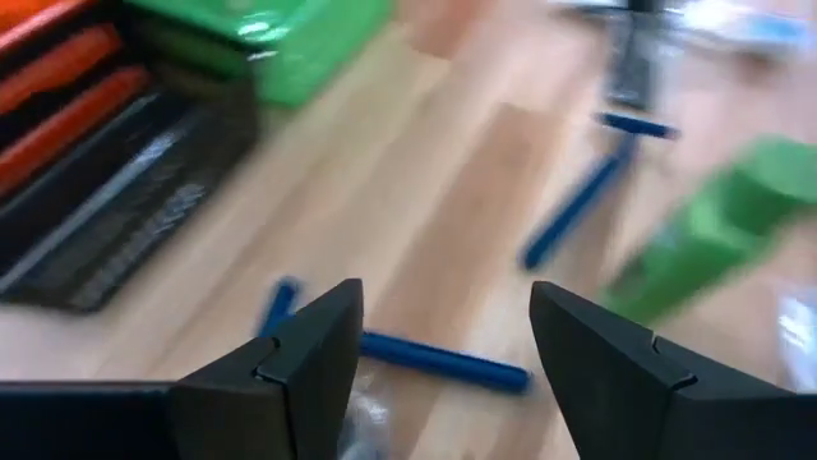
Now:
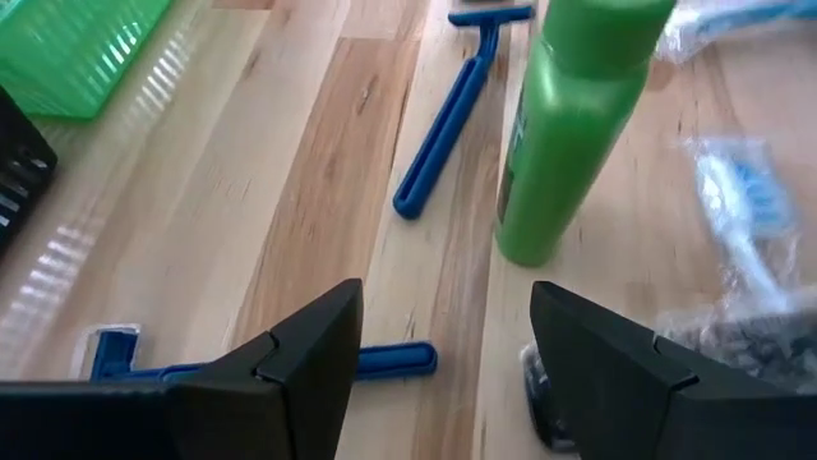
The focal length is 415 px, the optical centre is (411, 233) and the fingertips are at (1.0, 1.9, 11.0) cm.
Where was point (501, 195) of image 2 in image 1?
[616, 278]
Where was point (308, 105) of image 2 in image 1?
[464, 150]
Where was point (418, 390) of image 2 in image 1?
[508, 404]
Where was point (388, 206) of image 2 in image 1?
[512, 255]
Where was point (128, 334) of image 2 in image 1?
[293, 290]
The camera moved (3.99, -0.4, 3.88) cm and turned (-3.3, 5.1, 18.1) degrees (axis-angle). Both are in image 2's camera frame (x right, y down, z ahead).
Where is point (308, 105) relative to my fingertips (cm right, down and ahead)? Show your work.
Match in image 1: (464, 150)
Lens distortion: small
With the camera's turn undone = (464, 150) rotated by (3.3, -5.1, -18.1) degrees = (395, 119)
Shift in x = 395 - 308 = 87 px
Pixels from centre = 395 - 411 = -16 px
Depth = (focal length × move right - pixels from centre × move ahead) / shift = (415 × 3.99 - (-16) × 3.88) / 87 = (1655.85 - (-62.08)) / 87 = 1717.93 / 87 = 19.7 cm
Right of the camera = (x - centre x) × depth / focal length = (308 - 411) × 19.7 / 415 = -4.9 cm
Down from the camera = (y - centre y) × depth / focal length = (105 - 233) × 19.7 / 415 = -6.1 cm
From the fingertips = (right, down, depth) - fingertips = (-4.9, -6.1, 19.7) - (1.0, 1.9, 11.0) = (-5.9, -8.0, 8.7) cm
Between the fingers? no
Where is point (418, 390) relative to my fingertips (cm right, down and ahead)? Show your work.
Match in image 1: (508, 404)
Lens distortion: small
With the camera's turn undone = (508, 404) rotated by (3.3, -5.1, -18.1) degrees = (511, 343)
Shift in x = 511 - 418 = 93 px
Pixels from centre = 511 - 411 = 100 px
Depth = (focal length × move right - pixels from centre × move ahead) / shift = (415 × 3.99 - 100 × 3.88) / 93 = (1655.85 - 388) / 93 = 1267.85 / 93 = 13.6 cm
Right of the camera = (x - centre x) × depth / focal length = (418 - 411) × 13.6 / 415 = 0.2 cm
Down from the camera = (y - centre y) × depth / focal length = (390 - 233) × 13.6 / 415 = 5.1 cm
From the fingertips = (right, down, depth) - fingertips = (0.2, 5.1, 13.6) - (1.0, 1.9, 11.0) = (-0.8, 3.2, 2.6) cm
Between the fingers? no
